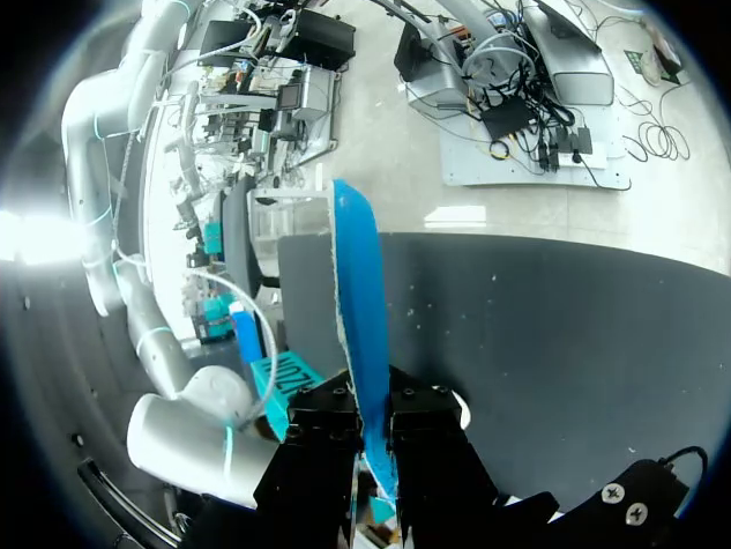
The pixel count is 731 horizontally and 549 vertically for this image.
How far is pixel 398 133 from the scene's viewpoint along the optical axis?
1207 millimetres

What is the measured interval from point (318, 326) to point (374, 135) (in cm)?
126.4

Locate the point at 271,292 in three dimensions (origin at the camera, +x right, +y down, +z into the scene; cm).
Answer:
(-67.6, 13.0, 167.1)

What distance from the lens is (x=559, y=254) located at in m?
0.183

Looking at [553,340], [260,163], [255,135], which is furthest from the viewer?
[260,163]

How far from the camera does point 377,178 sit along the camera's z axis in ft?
4.569

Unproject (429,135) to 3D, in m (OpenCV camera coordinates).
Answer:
(0.313, -0.701, 1.058)

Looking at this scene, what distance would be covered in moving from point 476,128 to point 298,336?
102.3cm

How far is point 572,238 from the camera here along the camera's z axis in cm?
64.6

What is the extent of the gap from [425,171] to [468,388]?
1085 mm

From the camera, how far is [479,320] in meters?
0.265

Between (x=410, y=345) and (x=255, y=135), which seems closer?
(x=410, y=345)

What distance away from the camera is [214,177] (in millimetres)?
4034

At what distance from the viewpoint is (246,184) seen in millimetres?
1167

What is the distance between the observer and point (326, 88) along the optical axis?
149.6 cm

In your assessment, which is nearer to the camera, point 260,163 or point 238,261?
point 238,261

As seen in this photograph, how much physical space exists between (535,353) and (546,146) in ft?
2.480

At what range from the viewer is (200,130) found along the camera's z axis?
8.197 feet

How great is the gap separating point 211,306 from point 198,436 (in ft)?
6.237

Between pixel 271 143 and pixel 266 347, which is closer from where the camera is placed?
pixel 266 347

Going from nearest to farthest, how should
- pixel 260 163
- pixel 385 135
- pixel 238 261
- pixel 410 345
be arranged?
pixel 410 345, pixel 385 135, pixel 238 261, pixel 260 163

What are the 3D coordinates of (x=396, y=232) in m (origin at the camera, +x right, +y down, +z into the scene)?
(0.047, -0.063, 0.365)

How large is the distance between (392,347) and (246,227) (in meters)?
1.134
